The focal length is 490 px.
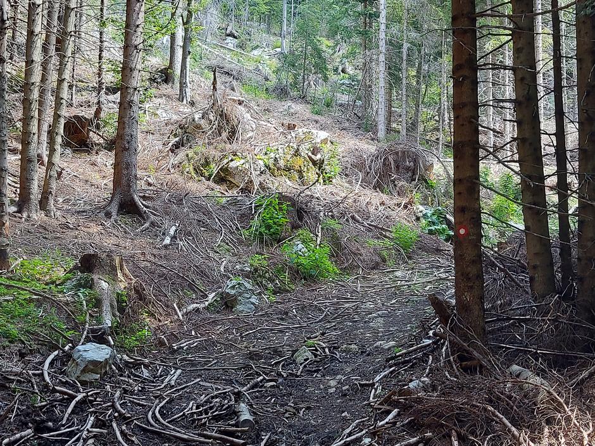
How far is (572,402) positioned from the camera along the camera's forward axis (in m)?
3.20

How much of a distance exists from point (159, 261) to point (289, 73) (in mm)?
21114

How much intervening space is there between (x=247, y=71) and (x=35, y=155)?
23485mm

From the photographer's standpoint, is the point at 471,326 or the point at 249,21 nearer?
the point at 471,326

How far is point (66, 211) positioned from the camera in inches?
340

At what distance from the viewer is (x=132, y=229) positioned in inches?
327

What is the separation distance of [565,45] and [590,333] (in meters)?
26.6

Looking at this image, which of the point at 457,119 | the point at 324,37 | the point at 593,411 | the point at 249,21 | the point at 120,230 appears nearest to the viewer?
the point at 593,411

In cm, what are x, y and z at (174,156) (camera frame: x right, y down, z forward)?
(-308, -166, 1221)

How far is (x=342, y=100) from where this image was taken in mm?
29344

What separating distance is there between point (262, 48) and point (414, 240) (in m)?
32.5

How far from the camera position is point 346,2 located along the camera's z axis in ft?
80.8

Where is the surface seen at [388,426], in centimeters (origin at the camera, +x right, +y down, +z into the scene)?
(63, 142, 339)

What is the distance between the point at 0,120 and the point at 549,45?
26262mm

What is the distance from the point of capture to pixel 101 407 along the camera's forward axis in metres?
3.90

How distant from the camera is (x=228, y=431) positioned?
145 inches

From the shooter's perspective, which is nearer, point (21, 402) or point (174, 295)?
point (21, 402)

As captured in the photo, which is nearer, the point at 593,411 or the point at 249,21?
the point at 593,411

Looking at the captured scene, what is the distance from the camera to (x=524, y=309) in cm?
464

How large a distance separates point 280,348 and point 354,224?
5421mm

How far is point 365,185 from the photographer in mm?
13781

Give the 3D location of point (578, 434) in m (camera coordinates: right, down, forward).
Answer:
(1.65, 1.24, 2.86)

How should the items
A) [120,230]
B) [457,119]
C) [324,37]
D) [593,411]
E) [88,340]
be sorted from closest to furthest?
[593,411] < [457,119] < [88,340] < [120,230] < [324,37]
